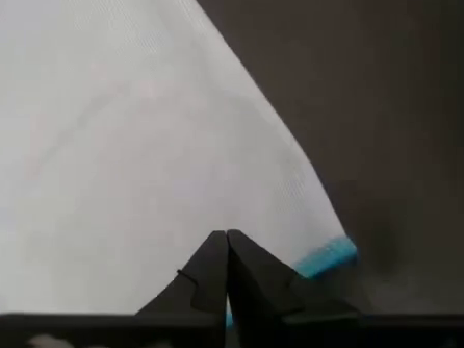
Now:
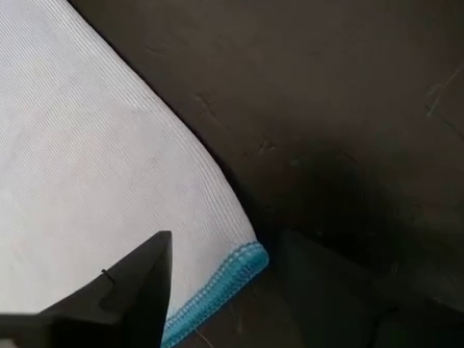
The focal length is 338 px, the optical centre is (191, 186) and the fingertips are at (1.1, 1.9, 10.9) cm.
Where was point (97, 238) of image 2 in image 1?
[170, 220]
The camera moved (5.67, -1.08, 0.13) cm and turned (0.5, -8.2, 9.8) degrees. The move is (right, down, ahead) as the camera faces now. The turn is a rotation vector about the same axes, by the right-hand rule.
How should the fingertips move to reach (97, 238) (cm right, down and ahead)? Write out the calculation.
In image 1: (170, 220)
Lens distortion: small
Corrected for the turn = (170, 220) rotated by (-0.5, 8.2, -9.8) degrees = (225, 222)
Disparity in x = 225 - 97 = 128 px
Pixels from centre = 225 - 191 = 34 px
Depth = (focal length · move right - pixels from centre · move ahead) / disparity = (338 · 5.67 - 34 · 0.13) / 128 = (1916.46 - 4.42) / 128 = 1912.04 / 128 = 14.9 cm
Right of the camera = (x - centre x) · depth / focal length = (97 - 191) · 14.9 / 338 = -4.1 cm
Down from the camera = (y - centre y) · depth / focal length = (238 - 186) · 14.9 / 338 = 2.3 cm
Offset = (right, down, depth) - fingertips = (-4.1, 2.3, 14.9) - (1.1, 1.9, 10.9) = (-5.2, 0.4, 4.0) cm
Would closing now pinch that exact spot? no
